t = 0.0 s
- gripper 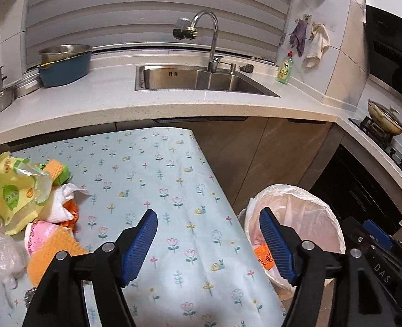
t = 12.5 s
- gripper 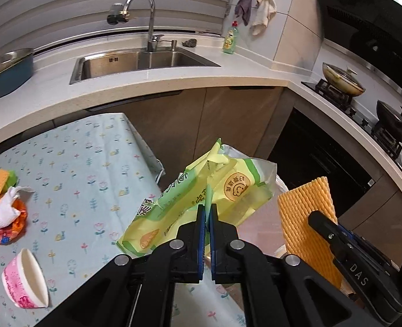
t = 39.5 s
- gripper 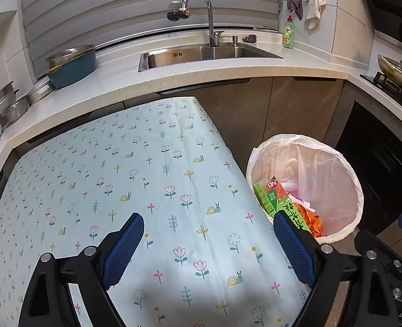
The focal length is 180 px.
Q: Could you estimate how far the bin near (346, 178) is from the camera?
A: 0.292 m
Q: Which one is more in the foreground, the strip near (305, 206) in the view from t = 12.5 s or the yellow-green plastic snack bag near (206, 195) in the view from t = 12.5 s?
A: the yellow-green plastic snack bag
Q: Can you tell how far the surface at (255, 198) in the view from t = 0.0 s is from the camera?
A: 0.348 m
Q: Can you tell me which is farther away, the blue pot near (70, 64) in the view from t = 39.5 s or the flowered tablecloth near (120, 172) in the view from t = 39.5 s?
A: the blue pot
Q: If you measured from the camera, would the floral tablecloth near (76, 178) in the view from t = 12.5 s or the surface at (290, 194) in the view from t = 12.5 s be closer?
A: the surface at (290, 194) in the view from t = 12.5 s
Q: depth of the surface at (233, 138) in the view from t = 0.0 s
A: 0.615 m
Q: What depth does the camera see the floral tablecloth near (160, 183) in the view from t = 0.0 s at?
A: 0.323 m
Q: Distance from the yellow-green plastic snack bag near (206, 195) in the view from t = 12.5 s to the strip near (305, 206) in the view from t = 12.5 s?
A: 0.124 m
